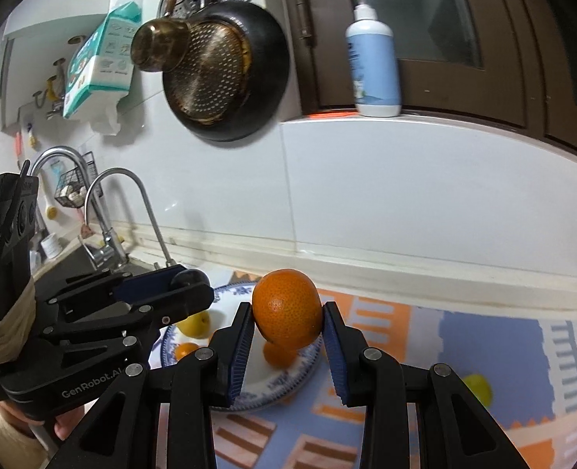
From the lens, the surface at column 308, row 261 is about 38 cm away.
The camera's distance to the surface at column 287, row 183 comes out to 34 cm.
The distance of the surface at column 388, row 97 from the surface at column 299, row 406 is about 36 cm.
